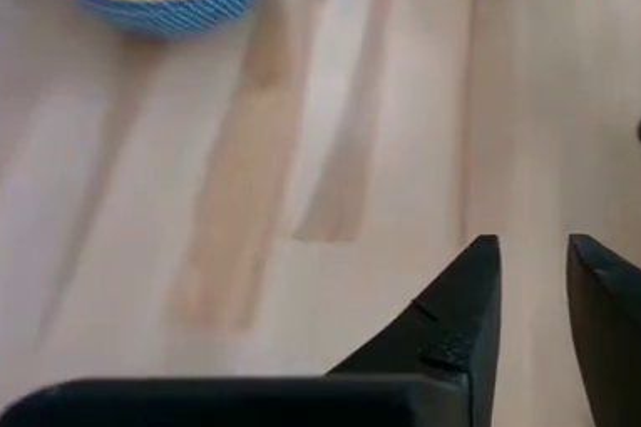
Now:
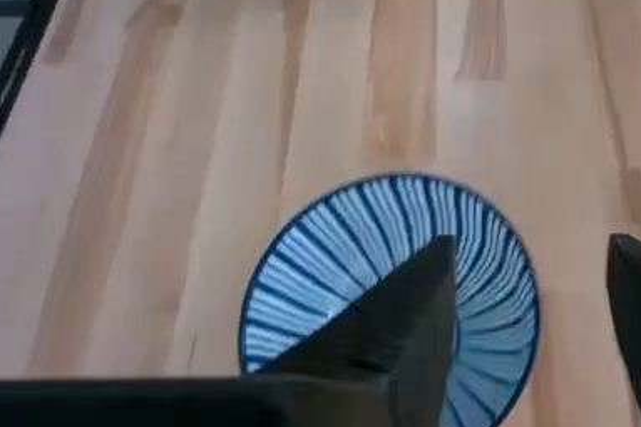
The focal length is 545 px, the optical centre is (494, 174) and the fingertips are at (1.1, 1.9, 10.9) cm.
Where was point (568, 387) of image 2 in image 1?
out of view
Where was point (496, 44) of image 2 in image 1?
[355, 199]
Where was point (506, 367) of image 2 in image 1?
out of view
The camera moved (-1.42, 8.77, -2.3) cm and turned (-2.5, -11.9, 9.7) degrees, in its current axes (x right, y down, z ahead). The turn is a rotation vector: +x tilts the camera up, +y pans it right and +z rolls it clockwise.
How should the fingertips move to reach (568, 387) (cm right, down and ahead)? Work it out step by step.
Match in image 1: out of view, so can't triangulate
Estimated depth ≈ 23.9 cm
Right of the camera = (x - centre x) · depth / focal length = (568 - 494) · 23.9 / 545 = 3.2 cm
Down from the camera = (y - centre y) · depth / focal length = (387 - 174) · 23.9 / 545 = 9.3 cm
Offset = (right, down, depth) - fingertips = (3.2, 9.3, 23.9) - (1.1, 1.9, 10.9) = (2.1, 7.4, 13.0) cm
Between the fingers? no
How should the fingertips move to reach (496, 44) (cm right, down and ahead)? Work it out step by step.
Match in image 1: (355, 199)
Lens distortion: small
With the camera's turn undone = (355, 199) rotated by (2.5, 11.9, -9.7) degrees = (475, 188)
Shift in y = 188 - 44 = 144 px
Pixels from centre = 188 - 174 = 14 px
Depth = (focal length · move down - pixels from centre · move ahead) / shift = (545 · 8.77 - 14 · (-2.3)) / 144 = (4779.65 - (-32.2)) / 144 = 4811.85 / 144 = 33.4 cm
Right of the camera = (x - centre x) · depth / focal length = (496 - 494) · 33.4 / 545 = 0.1 cm
Down from the camera = (y - centre y) · depth / focal length = (44 - 174) · 33.4 / 545 = -8.0 cm
Offset = (right, down, depth) - fingertips = (0.1, -8.0, 33.4) - (1.1, 1.9, 10.9) = (-1.0, -9.9, 22.5) cm
Between the fingers? no
